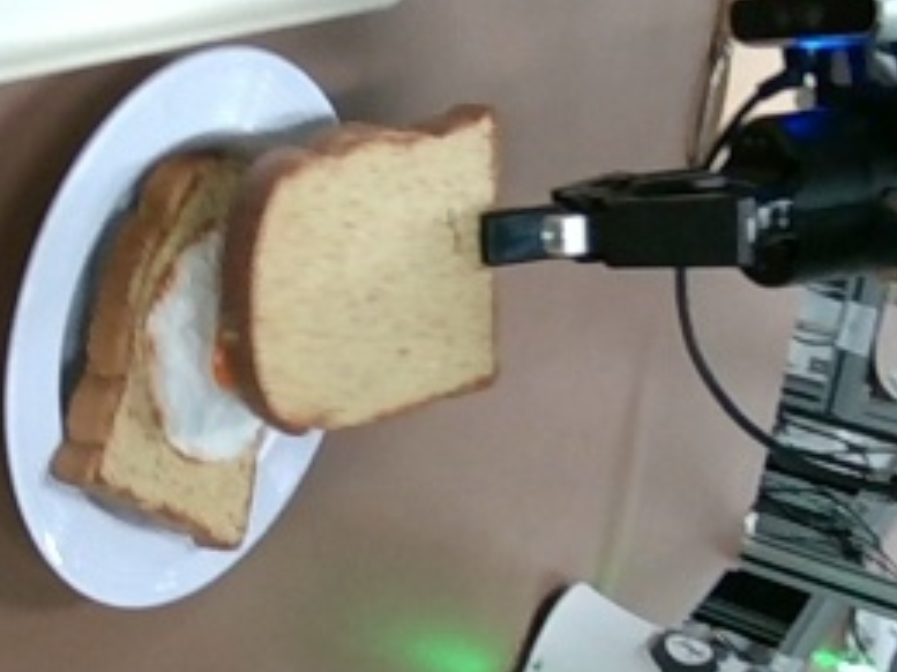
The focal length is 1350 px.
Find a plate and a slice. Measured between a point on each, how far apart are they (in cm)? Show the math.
Plate: pixel (112, 555), depth ≈ 51.1 cm
Slice: pixel (358, 285), depth ≈ 52.3 cm
Offset in the image plane ≈ 14.0 cm
Depth offset = 52.3 - 51.1 = 1.2 cm
Distance = √(offset in the image plane² + depth offset²) = √(14.0² + 1.2²) = 14.1 cm
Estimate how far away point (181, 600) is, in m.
0.617
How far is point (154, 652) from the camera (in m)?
0.609
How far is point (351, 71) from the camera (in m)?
0.608
